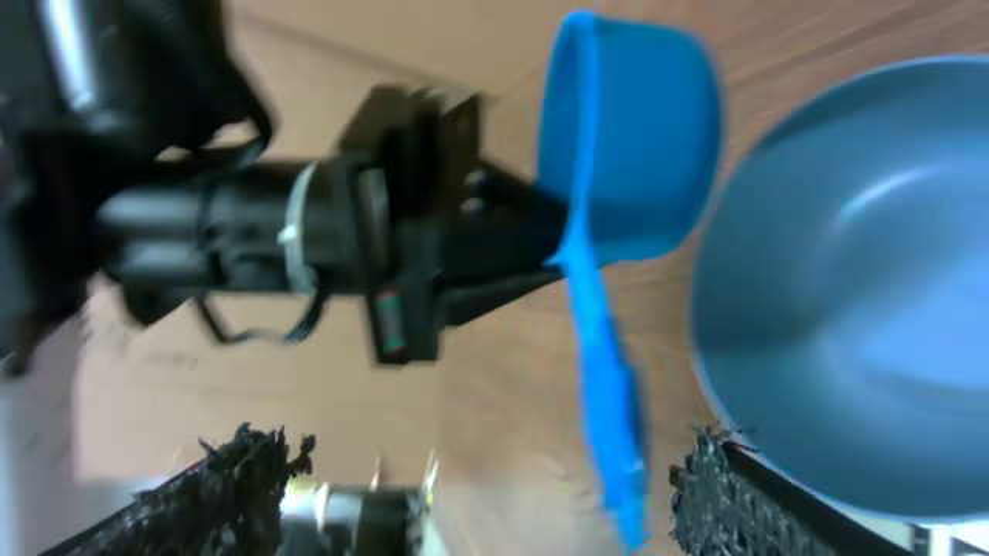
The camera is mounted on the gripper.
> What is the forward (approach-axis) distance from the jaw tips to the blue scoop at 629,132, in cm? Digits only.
7.7
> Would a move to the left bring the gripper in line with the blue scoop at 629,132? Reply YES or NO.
NO
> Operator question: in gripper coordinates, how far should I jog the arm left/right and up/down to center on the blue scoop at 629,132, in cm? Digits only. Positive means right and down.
[4.0, -4.9]
